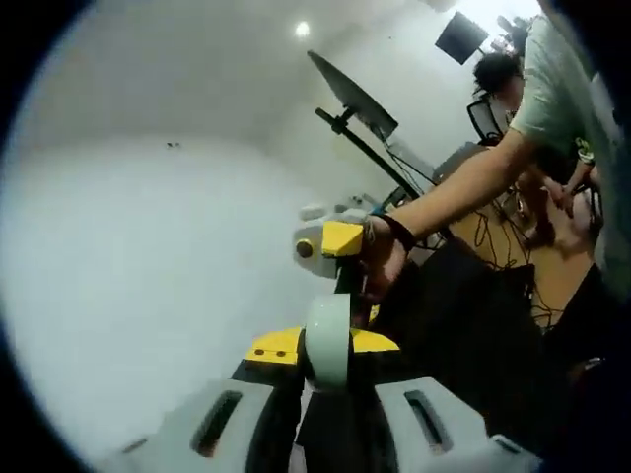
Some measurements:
> What is the depth value of the pale green cup lid at (326, 339)?
(A) 1 cm (B) 2 cm (C) 4 cm (D) 9 cm
D
> What's the camera-distance offset of the spot at (232, 76) beyond the spot at (324, 262)?
(A) 184 cm (B) 97 cm
B
> Judging from the image, how far is the pale green cup lid at (326, 339) from the spot at (425, 83)?
(A) 263 cm (B) 394 cm
A
> distance camera the spot at (425, 83)
(A) 55 cm (B) 95 cm (C) 163 cm (D) 32 cm
C
> How much extra distance from the camera does the spot at (261, 115) have compared with the spot at (173, 158)?
(A) 53 cm (B) 97 cm (C) 29 cm (D) 178 cm
B
